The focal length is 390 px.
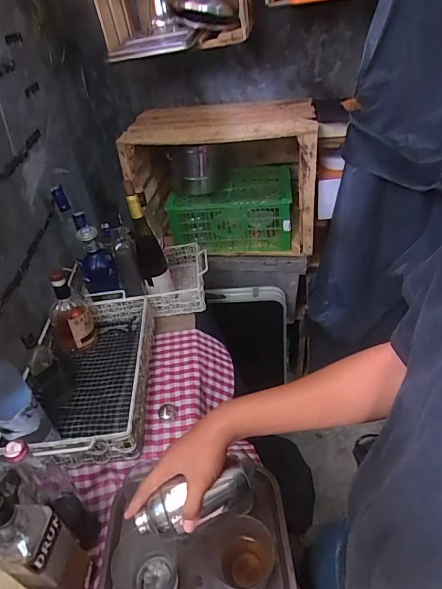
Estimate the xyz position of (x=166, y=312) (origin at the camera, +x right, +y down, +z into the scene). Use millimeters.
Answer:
(-148, 49, 1051)

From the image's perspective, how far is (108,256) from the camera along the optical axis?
0.96 metres

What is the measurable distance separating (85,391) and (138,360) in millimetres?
160

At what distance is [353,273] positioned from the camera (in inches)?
49.39

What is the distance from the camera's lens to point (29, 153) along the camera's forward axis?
1043mm

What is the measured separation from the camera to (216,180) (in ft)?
4.48

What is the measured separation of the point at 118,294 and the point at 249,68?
3.045 ft

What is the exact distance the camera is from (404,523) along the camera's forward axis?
0.28 meters

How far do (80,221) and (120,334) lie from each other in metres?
0.31

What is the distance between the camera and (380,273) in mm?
1276

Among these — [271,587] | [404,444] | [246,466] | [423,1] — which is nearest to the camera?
[404,444]

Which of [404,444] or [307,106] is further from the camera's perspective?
[307,106]

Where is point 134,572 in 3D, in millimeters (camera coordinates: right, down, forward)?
(-135, 432, 600)

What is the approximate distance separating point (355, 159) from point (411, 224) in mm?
314

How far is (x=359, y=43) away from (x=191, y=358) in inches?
44.85

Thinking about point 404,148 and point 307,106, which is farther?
point 307,106

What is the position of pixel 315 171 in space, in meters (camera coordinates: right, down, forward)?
(0.275, -0.359, 1.127)

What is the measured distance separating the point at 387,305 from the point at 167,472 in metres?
1.11

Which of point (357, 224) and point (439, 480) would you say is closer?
point (439, 480)

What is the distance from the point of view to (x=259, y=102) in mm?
1331

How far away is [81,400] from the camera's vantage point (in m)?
0.85

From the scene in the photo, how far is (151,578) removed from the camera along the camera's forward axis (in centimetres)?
60.0

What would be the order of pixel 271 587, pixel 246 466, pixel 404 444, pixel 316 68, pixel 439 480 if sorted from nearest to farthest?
pixel 439 480
pixel 404 444
pixel 271 587
pixel 246 466
pixel 316 68
